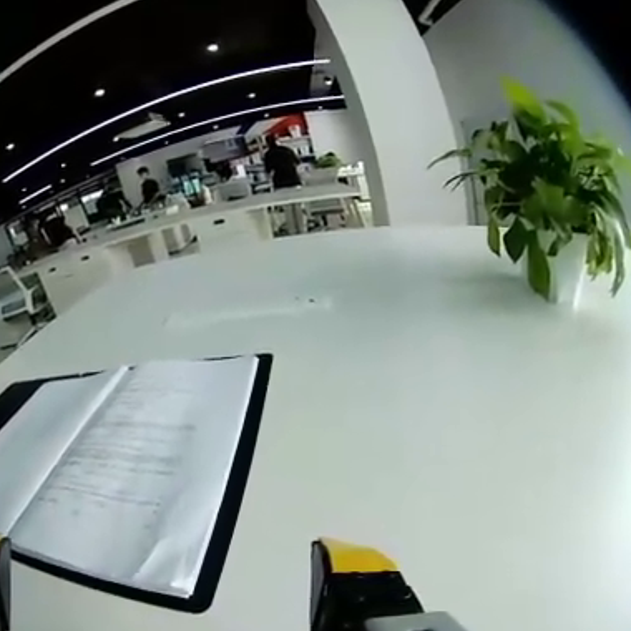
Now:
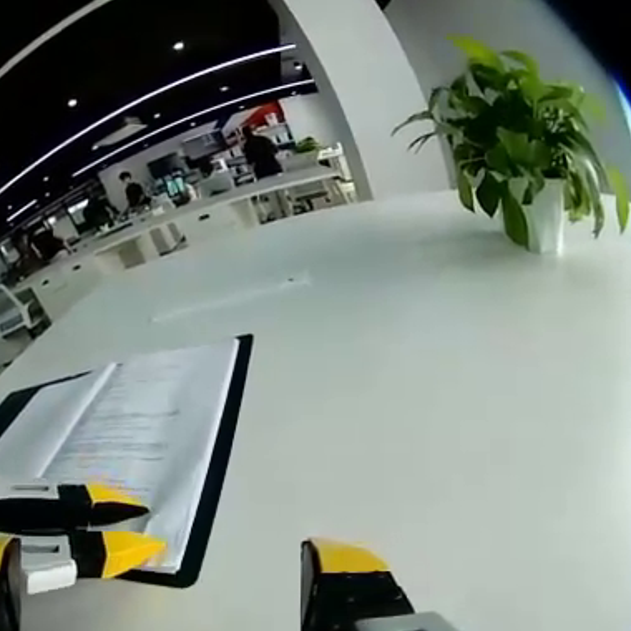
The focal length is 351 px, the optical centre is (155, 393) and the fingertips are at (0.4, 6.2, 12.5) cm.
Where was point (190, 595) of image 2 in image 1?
[202, 619]
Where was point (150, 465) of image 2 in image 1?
[162, 480]
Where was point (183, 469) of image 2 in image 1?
[197, 488]
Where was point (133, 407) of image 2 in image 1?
[145, 416]
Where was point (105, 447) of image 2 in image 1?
[114, 455]
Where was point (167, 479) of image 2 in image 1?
[180, 497]
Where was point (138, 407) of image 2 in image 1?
[151, 417]
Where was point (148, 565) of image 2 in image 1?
[158, 586]
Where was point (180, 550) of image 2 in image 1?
[192, 574]
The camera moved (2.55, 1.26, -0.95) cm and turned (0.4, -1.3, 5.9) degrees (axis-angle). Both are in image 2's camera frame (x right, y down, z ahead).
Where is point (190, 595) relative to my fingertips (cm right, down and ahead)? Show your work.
Same point in image 1: (202, 619)
Lens distortion: too large to triangulate
Estimated depth ≈ 19.2 cm
Right of the camera ≈ 2.1 cm
Down from the camera ≈ 12.5 cm
From the fingertips = (right, down, depth) - fingertips = (2.1, 12.5, 19.2) - (0.4, 6.2, 12.5) = (1.7, 6.3, 6.7) cm
Would the fingertips close on that exact spot? no
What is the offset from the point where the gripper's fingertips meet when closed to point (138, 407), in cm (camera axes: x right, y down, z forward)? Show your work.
Same point in image 1: (151, 417)
Lens distortion: small
With the camera's turn undone = (151, 417) rotated by (-0.4, 1.3, -5.9) degrees = (162, 419)
Parallax in x = 162 - 138 = 24 px
Pixels from centre = 162 - 155 = 7 px
Depth = (focal length × move right - pixels from centre × move ahead) / parallax = (351 × 2.55 - 7 × (-0.95)) / 24 = (895.05 - (-6.65)) / 24 = 901.7 / 24 = 37.6 cm
Right of the camera = (x - centre x) × depth / focal length = (138 - 155) × 37.6 / 351 = -1.8 cm
Down from the camera = (y - centre y) × depth / focal length = (407 - 393) × 37.6 / 351 = 1.5 cm
From the fingertips = (right, down, depth) - fingertips = (-1.8, 1.5, 37.6) - (0.4, 6.2, 12.5) = (-2.2, -4.7, 25.1) cm
Would the fingertips close on that exact spot? no
